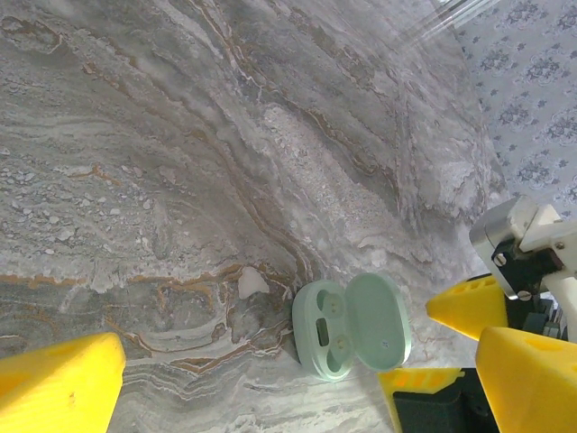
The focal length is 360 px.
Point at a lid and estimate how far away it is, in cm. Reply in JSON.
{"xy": [380, 329], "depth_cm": 20.8}
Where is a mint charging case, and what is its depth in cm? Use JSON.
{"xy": [359, 320], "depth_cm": 21.9}
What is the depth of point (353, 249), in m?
0.277
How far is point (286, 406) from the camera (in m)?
0.199
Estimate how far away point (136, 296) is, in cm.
16.0
